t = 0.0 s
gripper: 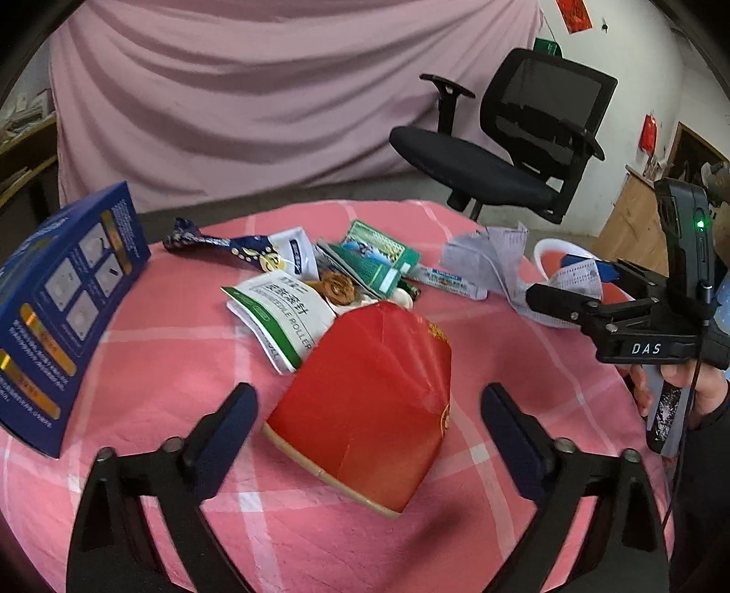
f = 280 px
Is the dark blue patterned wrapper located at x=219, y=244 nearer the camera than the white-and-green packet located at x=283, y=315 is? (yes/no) No
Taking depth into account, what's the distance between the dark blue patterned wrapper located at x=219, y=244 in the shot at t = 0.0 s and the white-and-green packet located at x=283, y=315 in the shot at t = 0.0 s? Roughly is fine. Roughly 10 centimetres
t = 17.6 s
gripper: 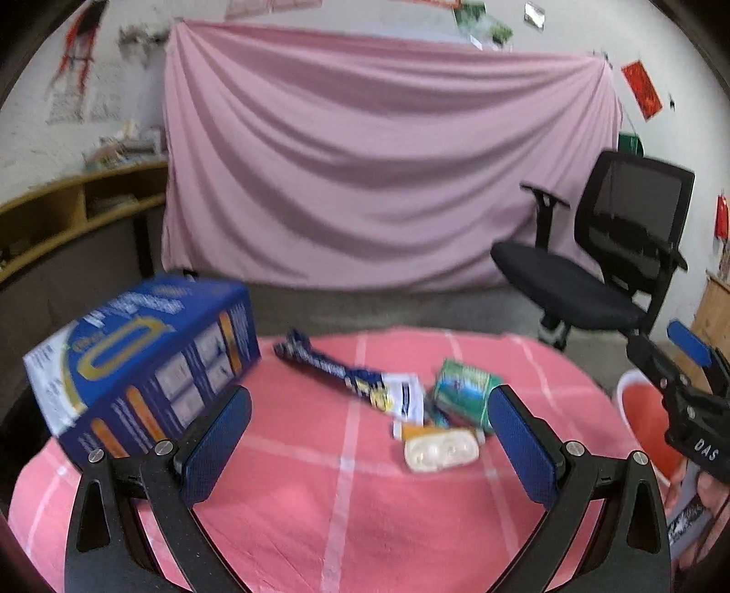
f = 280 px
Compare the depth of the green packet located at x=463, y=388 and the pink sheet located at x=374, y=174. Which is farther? The pink sheet
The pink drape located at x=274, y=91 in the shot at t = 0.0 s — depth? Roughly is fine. Roughly 64 centimetres
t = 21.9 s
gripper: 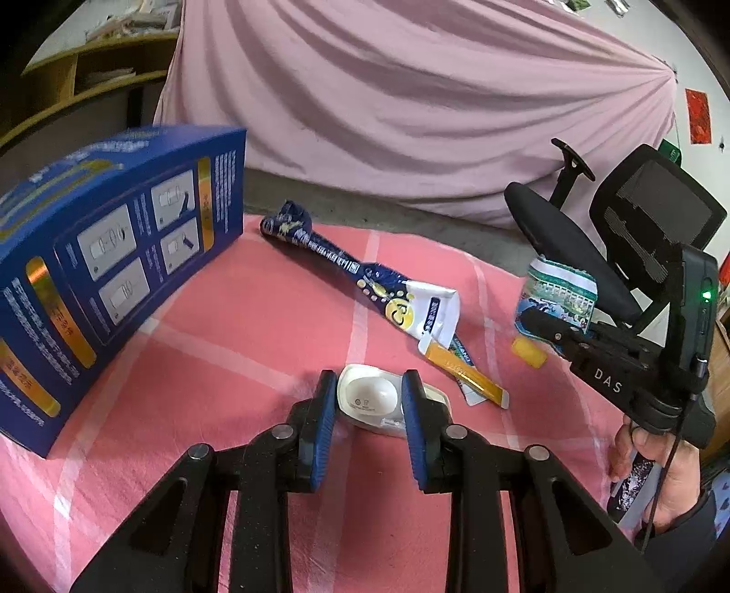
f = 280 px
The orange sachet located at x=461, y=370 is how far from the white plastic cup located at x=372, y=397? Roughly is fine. Roughly 7 centimetres
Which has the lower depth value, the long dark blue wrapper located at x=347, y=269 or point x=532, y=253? The long dark blue wrapper located at x=347, y=269
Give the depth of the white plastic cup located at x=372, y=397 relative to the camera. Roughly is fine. Roughly 12 centimetres
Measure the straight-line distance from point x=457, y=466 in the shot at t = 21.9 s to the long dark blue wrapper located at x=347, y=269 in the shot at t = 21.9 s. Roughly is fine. Roughly 12 centimetres
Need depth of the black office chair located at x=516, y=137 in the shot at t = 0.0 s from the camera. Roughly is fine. Roughly 74 centimetres
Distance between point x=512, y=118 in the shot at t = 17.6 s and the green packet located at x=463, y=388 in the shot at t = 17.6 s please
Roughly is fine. Roughly 101 centimetres
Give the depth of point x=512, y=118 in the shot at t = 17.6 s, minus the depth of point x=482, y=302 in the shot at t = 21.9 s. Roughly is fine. 51 centimetres
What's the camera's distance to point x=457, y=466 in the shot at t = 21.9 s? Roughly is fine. Roughly 7 centimetres
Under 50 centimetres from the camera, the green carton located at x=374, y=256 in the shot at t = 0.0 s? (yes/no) Yes
